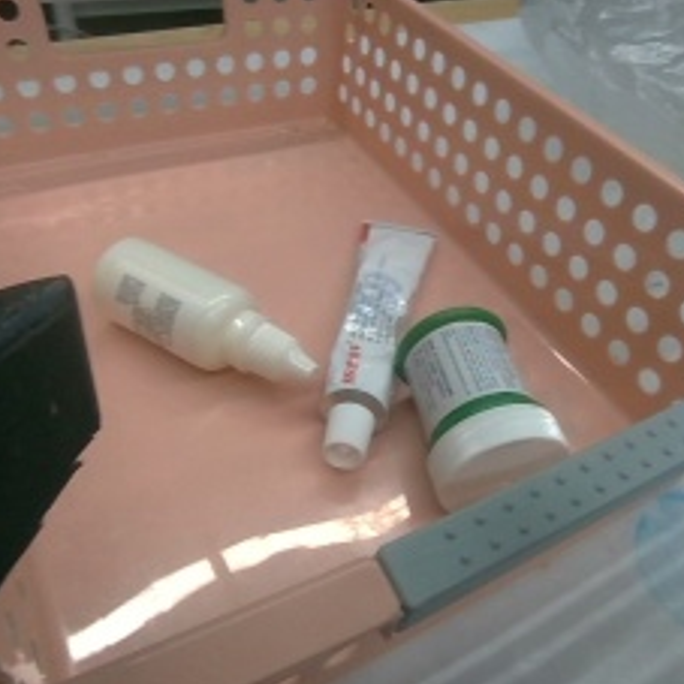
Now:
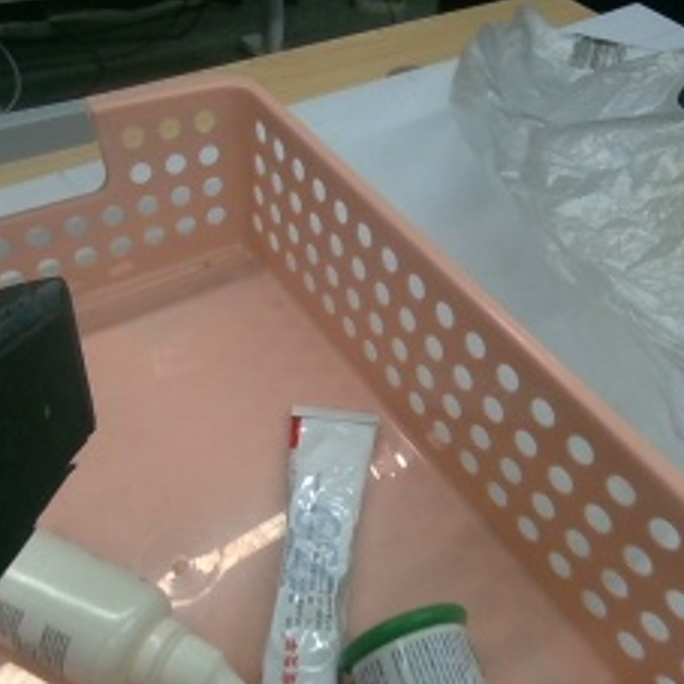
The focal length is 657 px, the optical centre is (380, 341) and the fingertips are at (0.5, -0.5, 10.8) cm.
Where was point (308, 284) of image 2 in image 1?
[385, 136]
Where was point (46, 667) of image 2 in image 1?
[159, 330]
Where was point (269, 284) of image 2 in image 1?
[348, 146]
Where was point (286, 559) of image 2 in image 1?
[353, 299]
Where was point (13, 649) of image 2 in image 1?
[132, 319]
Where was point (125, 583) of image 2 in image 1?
[221, 283]
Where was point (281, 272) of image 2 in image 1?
[360, 133]
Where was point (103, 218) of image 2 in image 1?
[218, 65]
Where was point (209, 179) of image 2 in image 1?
[306, 47]
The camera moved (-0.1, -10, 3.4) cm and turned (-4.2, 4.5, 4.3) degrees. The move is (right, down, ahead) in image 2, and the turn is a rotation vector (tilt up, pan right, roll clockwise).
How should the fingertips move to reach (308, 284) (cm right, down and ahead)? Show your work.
In image 1: (385, 136)
Lens distortion: small
Corrected for the turn = (385, 136) rotated by (4.2, -4.5, -4.3) degrees = (315, 83)
Disparity in y = 83 - 284 = -201 px
Pixels from centre = 83 - 341 = -258 px
Depth = (focal length * move down - pixels from centre * move ahead) / disparity = (657 * (-10) - (-258) * 3.4) / (-201) = (-6570 - (-877.2)) / (-201) = -5692.8 / (-201) = 28.3 cm
Right of the camera = (x - centre x) * depth / focal length = (308 - 380) * 28.3 / 657 = -3.1 cm
Down from the camera = (y - centre y) * depth / focal length = (284 - 341) * 28.3 / 657 = -2.5 cm
From the fingertips = (right, down, depth) - fingertips = (-3.1, -2.5, 28.3) - (0.5, -0.5, 10.8) = (-3.6, -2.0, 17.5) cm
Between the fingers? no
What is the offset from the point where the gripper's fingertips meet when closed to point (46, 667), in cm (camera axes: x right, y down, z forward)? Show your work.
In image 1: (159, 330)
Lens distortion: small
Corrected for the turn = (159, 330) rotated by (4.2, -4.5, -4.3) degrees = (97, 300)
Disparity in y = 300 - 667 = -367 px
Pixels from centre = 300 - 341 = -41 px
Depth = (focal length * move down - pixels from centre * move ahead) / disparity = (657 * (-10) - (-41) * 3.4) / (-367) = (-6570 - (-139.4)) / (-367) = -6430.6 / (-367) = 17.5 cm
Right of the camera: about -9.0 cm
Down from the camera: about 8.8 cm
From the fingertips = (right, down, depth) - fingertips = (-9.0, 8.8, 17.5) - (0.5, -0.5, 10.8) = (-9.5, 9.3, 6.7) cm
Between the fingers? no
